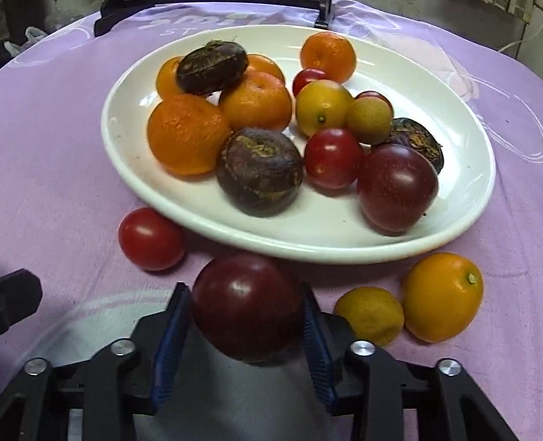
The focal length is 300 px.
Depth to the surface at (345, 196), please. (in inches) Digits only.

6.1

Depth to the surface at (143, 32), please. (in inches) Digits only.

12.5

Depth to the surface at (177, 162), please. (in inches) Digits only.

5.5

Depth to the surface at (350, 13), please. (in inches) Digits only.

15.4

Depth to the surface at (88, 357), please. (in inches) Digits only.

4.1

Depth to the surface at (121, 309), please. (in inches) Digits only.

4.7

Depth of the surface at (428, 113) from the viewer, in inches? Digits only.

8.2

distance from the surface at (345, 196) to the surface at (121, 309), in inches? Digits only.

4.9

